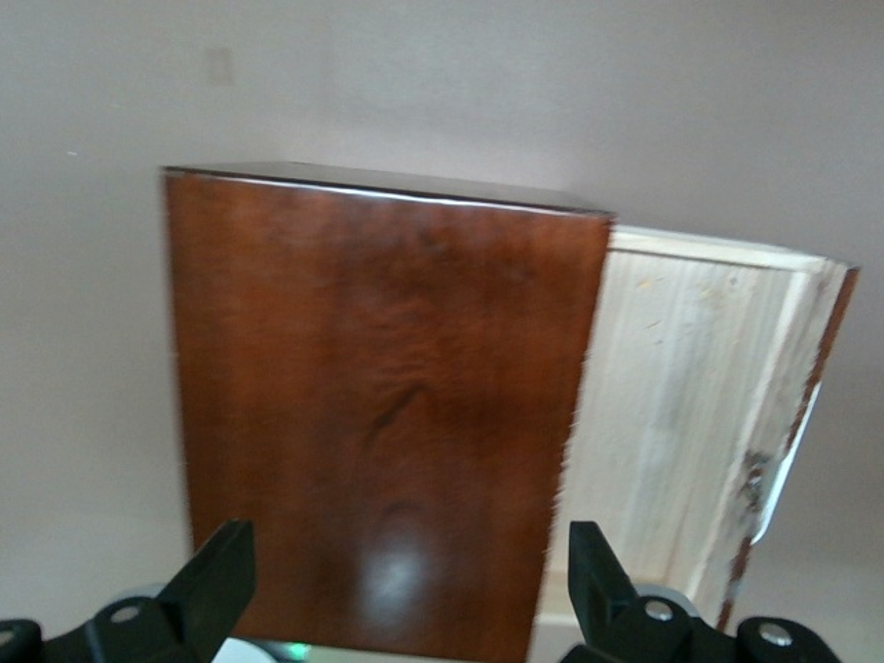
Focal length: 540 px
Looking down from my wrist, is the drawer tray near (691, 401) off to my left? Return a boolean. False
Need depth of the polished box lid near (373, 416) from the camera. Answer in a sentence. The camera is separated from the polished box lid near (373, 416) by 344 millimeters.
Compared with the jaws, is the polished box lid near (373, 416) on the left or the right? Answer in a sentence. Aligning the TCP with the polished box lid near (373, 416) requires a shift to the left.
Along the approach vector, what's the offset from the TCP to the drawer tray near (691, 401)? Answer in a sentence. Measured along the approach axis, the fingertips are short of the drawer tray near (691, 401) by 267 millimeters.
